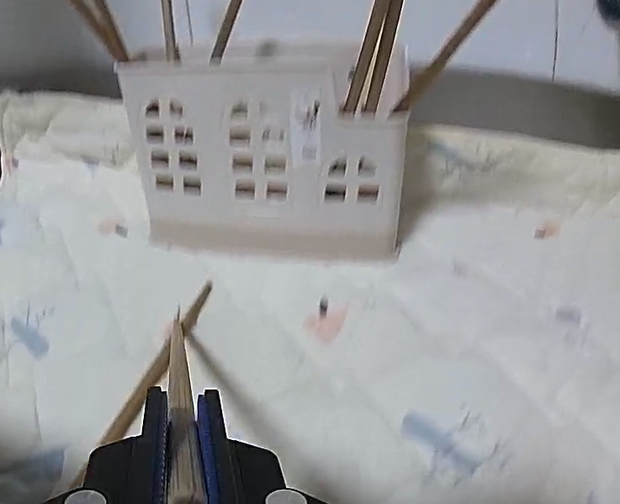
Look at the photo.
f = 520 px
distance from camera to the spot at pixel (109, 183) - 453 millimetres
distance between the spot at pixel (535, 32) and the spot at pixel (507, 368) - 288 millimetres
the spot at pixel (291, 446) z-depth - 236 millimetres
